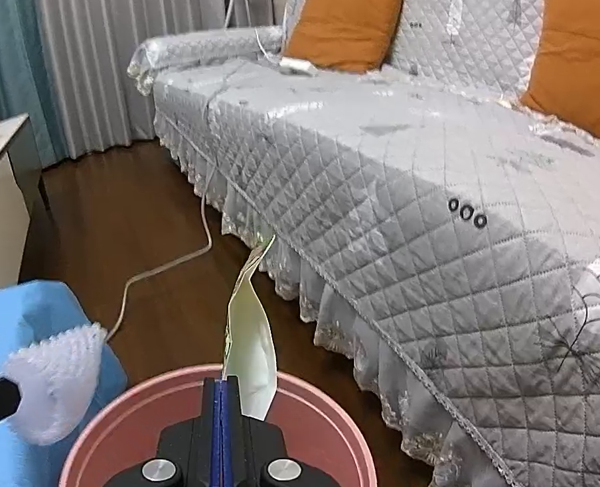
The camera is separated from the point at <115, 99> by 2.00 m.
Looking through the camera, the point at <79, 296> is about 0.92 m away.
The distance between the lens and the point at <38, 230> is 1.27 m.
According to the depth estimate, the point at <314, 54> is 1.33 m from the camera.
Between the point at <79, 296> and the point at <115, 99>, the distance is 1.50 m.
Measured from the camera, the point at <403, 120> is 0.61 m away.
